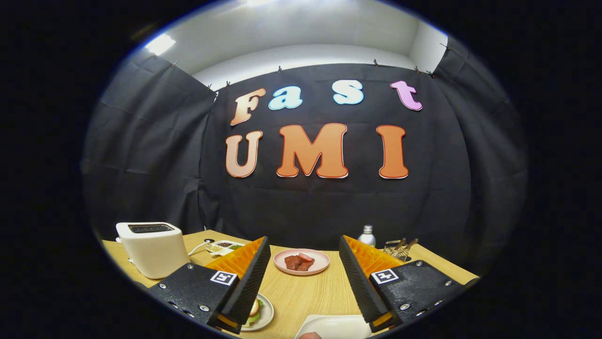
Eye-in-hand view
Input: Give me the depth of the point at 272,182.
Options: 54.1cm | 86.4cm | 33.9cm
Output: 86.4cm
Input: Can you tell how far the point at 380,140 is from the camera?
Options: 25.5cm | 50.3cm | 35.8cm | 70.6cm
Output: 70.6cm
Input: At what distance from the camera does the point at 233,182 appear?
Options: 190.3cm | 96.8cm | 374.2cm | 735.9cm
Output: 96.8cm
Input: From this vantage point, how far off is the point at 401,156?
Options: 142.8cm | 66.5cm
Output: 66.5cm
Input: Which of the point at 289,101 and the point at 253,73 is at the front, depth-wise?
Options: the point at 289,101 | the point at 253,73
Output: the point at 289,101
Input: I want to know how far the point at 211,209 is from the camera.
Options: 36.0cm | 173.7cm | 60.9cm | 102.8cm
Output: 102.8cm
Input: What's the as-the-crow-flies distance from the point at 272,182 to the point at 233,182?
Options: 32.1cm | 11.2cm | 19.0cm
Output: 32.1cm
